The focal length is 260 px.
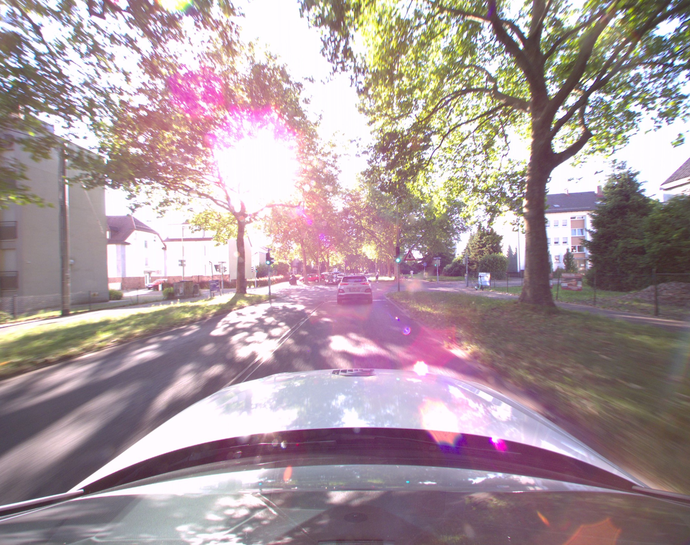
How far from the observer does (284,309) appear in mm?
11429

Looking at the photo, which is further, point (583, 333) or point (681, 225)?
point (681, 225)

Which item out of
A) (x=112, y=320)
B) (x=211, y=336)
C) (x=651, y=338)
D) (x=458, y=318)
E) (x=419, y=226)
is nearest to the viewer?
(x=651, y=338)

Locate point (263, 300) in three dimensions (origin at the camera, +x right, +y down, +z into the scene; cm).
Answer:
(-525, 176, 1569)

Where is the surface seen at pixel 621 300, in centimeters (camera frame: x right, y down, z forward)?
(1313, 143, 1247)

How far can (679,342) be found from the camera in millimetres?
4146

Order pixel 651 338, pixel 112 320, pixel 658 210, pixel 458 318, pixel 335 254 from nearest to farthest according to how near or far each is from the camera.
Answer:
pixel 651 338 → pixel 458 318 → pixel 112 320 → pixel 658 210 → pixel 335 254

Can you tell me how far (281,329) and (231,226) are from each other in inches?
807

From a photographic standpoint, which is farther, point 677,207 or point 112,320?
point 677,207

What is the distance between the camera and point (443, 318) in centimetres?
740

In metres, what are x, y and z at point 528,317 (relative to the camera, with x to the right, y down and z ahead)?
(4.69, 1.20, 6.77)

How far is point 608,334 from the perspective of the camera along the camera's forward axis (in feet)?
16.1

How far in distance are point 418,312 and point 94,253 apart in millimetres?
22330

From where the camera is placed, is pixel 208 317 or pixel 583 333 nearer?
pixel 583 333

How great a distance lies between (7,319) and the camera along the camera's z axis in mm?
10656

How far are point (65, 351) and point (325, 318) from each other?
601 cm

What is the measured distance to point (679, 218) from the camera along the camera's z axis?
14.2 m

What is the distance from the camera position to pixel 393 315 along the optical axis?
931 centimetres

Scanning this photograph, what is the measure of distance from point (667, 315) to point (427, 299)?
8400 millimetres

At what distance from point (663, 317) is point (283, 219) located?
25.7m

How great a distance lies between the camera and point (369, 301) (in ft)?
42.0

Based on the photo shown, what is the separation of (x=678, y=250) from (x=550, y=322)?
14678mm

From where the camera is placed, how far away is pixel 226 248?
4009cm
